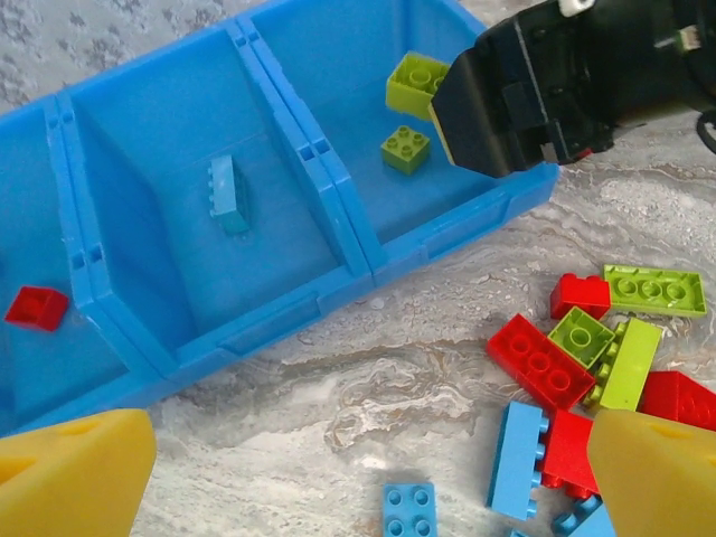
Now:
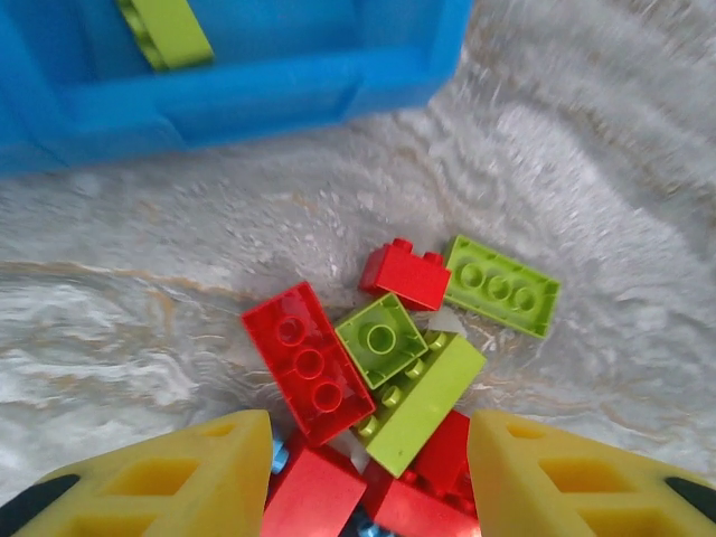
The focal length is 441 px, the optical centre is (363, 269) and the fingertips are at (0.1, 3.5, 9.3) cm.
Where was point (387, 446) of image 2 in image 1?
[615, 399]
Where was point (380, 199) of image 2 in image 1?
[543, 262]
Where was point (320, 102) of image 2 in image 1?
[491, 217]
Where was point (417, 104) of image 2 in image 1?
[543, 203]
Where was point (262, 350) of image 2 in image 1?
[506, 361]
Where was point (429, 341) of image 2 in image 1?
[613, 329]
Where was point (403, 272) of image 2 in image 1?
[577, 289]
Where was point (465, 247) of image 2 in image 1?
[614, 272]
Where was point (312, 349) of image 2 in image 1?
[538, 352]
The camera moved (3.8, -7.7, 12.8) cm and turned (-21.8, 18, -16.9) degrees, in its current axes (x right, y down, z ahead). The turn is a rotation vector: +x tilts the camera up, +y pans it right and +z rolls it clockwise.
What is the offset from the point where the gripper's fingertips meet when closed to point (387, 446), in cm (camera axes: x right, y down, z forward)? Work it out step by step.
Match in image 1: (615, 399)
Lens distortion: small
With the camera's turn undone = (615, 399) rotated by (21.8, -18, 16.9) degrees = (430, 263)
Shift in y = 263 − 446 = -183 px
Pixels from centre = 263 − 269 = -6 px
Depth = (focal length × move down − pixels from centre × move ahead) / shift = (441 × (-7.7) − (-6) × 12.8) / (-183) = (-3395.7 − (-76.8)) / (-183) = -3318.9 / (-183) = 18.1 cm
Right of the camera = (x − centre x) × depth / focal length = (387 − 363) × 18.1 / 441 = 1.0 cm
Down from the camera = (y − centre y) × depth / focal length = (446 − 269) × 18.1 / 441 = 7.3 cm
From the fingertips = (right, down, depth) − fingertips = (1.0, 7.3, 18.1) − (0.1, 3.5, 9.3) = (0.9, 3.8, 8.8) cm
Would the fingertips close on that exact spot? no
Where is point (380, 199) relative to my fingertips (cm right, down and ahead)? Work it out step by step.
Match in image 1: (543, 262)
Lens distortion: small
With the camera's turn undone = (543, 262) rotated by (21.8, -18, 16.9) degrees = (421, 127)
Shift in y = 127 − 199 = -72 px
Pixels from centre = 127 − 269 = -142 px
Depth = (focal length × move down − pixels from centre × move ahead) / shift = (441 × (-7.7) − (-142) × 12.8) / (-72) = (-3395.7 − (-1817.6)) / (-72) = -1578.1 / (-72) = 21.9 cm
Right of the camera = (x − centre x) × depth / focal length = (380 − 363) × 21.9 / 441 = 0.8 cm
Down from the camera = (y − centre y) × depth / focal length = (199 − 269) × 21.9 / 441 = -3.5 cm
From the fingertips = (right, down, depth) − fingertips = (0.8, -3.5, 21.9) − (0.1, 3.5, 9.3) = (0.7, -7.0, 12.6) cm
Would the fingertips close on that exact spot? no
